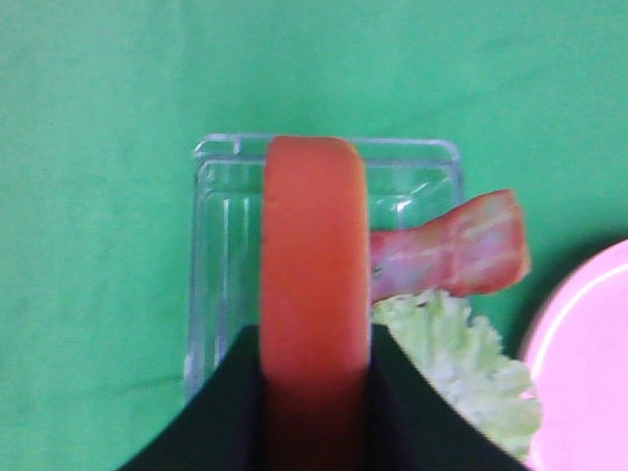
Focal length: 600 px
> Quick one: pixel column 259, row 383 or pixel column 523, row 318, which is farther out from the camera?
pixel column 523, row 318
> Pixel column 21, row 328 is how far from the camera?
approximately 0.300 metres
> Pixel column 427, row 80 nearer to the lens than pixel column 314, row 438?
nope
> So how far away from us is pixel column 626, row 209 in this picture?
approximately 0.374 metres
